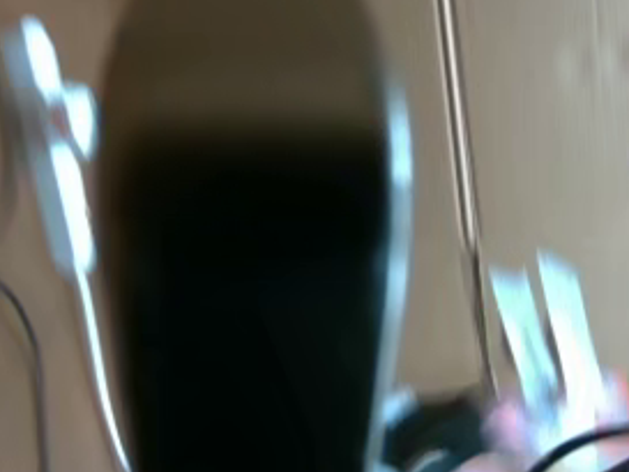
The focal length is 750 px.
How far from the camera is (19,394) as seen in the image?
540 millimetres

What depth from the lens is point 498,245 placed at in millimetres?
1068

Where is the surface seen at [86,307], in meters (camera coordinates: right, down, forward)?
(-0.221, 0.069, 0.713)

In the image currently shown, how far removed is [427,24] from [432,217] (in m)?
0.26

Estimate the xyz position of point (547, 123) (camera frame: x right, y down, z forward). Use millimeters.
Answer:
(312, -153, 1028)

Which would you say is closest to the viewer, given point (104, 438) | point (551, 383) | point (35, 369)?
point (35, 369)

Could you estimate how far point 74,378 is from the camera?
0.65 metres

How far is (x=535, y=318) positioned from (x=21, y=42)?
0.80 meters

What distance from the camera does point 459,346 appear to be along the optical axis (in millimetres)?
1101

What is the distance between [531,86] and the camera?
1.01m

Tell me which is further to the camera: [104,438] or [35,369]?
[104,438]

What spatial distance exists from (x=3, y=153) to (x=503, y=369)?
0.80 m

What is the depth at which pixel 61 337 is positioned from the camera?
0.64 m

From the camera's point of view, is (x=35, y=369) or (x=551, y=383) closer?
(x=35, y=369)

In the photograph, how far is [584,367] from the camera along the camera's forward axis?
112.1 cm

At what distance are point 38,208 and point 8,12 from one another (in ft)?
0.55

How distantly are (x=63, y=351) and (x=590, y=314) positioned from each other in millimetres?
765

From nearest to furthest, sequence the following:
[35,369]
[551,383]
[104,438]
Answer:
[35,369] → [104,438] → [551,383]

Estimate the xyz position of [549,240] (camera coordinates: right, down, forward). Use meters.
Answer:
(0.325, 0.005, 1.070)

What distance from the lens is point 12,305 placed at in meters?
0.55

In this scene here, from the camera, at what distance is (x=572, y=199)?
1.06 metres

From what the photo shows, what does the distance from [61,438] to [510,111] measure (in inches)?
28.01
